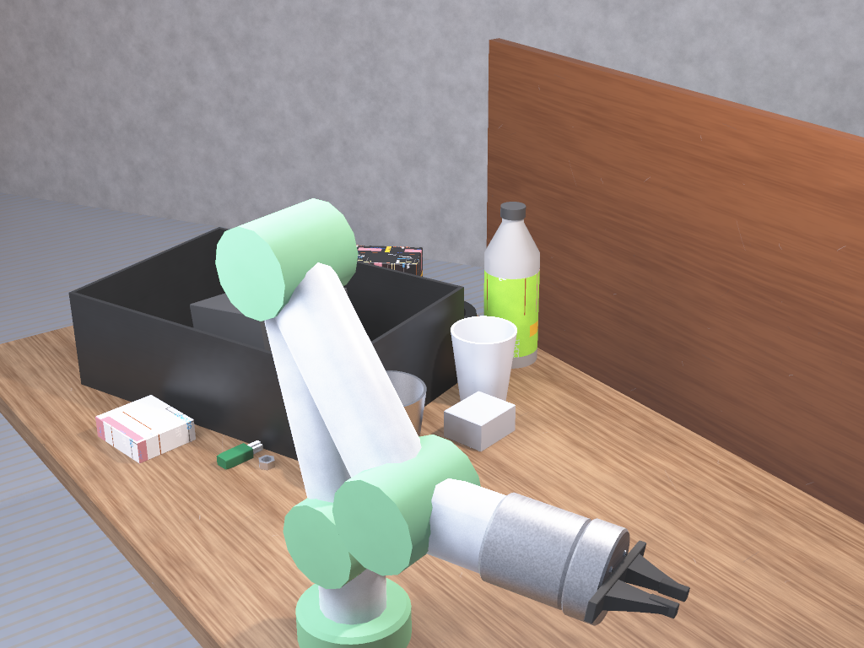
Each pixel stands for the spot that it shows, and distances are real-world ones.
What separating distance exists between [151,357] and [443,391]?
0.339 meters

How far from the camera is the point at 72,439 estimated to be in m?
1.417

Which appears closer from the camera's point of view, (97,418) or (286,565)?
(286,565)

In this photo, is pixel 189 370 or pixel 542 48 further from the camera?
pixel 542 48

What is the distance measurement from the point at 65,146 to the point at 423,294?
11.093 feet

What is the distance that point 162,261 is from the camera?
5.252ft

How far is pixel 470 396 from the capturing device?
143.2 cm

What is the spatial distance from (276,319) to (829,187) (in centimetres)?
80.2

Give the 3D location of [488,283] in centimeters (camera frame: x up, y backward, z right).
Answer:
(4.9, -153.7, 6.8)

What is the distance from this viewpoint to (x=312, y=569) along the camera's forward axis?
3.408ft

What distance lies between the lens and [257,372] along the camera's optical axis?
1356 mm

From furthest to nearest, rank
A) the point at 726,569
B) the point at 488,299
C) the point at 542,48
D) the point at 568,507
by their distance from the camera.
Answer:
1. the point at 542,48
2. the point at 488,299
3. the point at 568,507
4. the point at 726,569

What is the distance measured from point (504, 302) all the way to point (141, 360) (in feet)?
1.413

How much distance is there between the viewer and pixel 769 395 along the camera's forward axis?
166.1 centimetres

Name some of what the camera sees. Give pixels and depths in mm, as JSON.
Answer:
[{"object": "box", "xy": [479, 421], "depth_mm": 1378}, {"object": "plug", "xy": [238, 455], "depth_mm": 1358}]

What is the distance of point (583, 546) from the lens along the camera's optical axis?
2.796 feet

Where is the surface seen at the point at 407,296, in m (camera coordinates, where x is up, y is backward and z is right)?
(0.033, -1.541, -0.029)

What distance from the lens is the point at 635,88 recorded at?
1721 mm
